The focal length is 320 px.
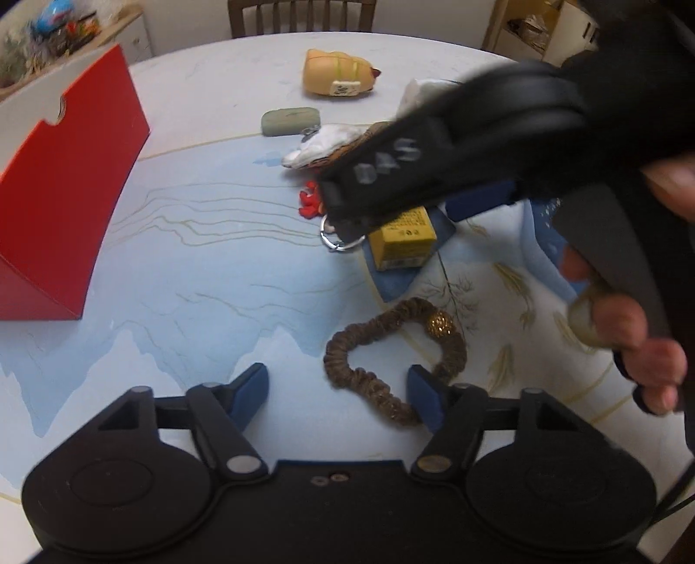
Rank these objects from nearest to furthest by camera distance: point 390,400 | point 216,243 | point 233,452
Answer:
point 233,452 → point 390,400 → point 216,243

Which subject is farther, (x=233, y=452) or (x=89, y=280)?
(x=89, y=280)

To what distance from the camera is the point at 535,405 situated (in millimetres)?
78

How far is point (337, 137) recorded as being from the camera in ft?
0.617

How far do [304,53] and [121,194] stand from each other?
269mm

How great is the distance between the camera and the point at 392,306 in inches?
6.75

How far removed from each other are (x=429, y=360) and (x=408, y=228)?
0.068 meters

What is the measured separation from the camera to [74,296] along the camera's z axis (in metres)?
0.149

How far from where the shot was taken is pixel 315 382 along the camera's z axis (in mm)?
152

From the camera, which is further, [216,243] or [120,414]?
[216,243]

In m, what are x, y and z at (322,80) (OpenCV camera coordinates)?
(-0.017, -0.189, 0.240)

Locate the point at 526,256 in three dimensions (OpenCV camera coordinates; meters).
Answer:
(0.125, -0.026, 0.193)

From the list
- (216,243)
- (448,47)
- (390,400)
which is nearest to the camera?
(390,400)

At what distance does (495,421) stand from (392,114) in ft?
0.844

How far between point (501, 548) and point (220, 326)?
157 millimetres

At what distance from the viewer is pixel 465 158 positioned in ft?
0.221

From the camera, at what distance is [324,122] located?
9.40 inches

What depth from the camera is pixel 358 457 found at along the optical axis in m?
0.138

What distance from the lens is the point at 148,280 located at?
0.560ft

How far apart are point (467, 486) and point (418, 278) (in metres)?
0.139

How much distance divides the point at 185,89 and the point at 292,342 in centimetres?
31.1

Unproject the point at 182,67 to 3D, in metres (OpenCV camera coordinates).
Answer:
(-0.204, -0.291, 0.301)
